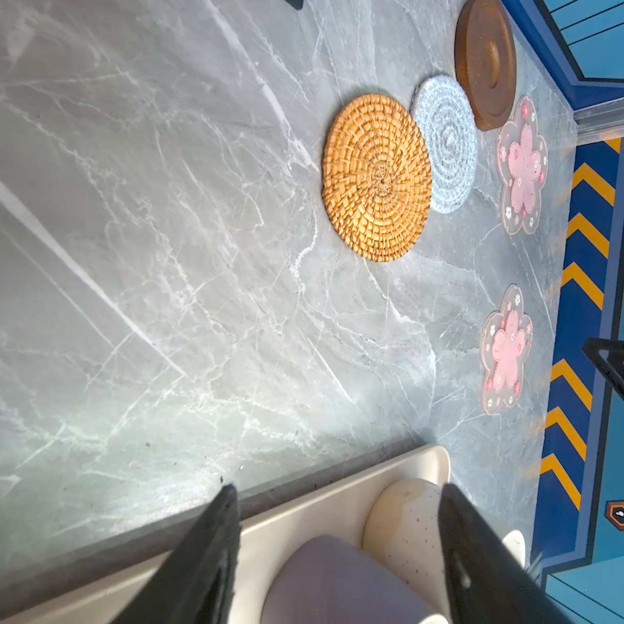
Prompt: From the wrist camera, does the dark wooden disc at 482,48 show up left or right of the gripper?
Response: right

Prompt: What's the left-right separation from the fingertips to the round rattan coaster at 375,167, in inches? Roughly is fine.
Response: 1 in to the right

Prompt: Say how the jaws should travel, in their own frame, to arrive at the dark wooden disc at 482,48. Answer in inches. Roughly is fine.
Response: 6 in to the right / 6 in up / 13 in forward

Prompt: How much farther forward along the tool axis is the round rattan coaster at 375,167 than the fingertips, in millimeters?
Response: 198 mm

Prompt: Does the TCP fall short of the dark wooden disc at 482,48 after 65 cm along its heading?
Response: no

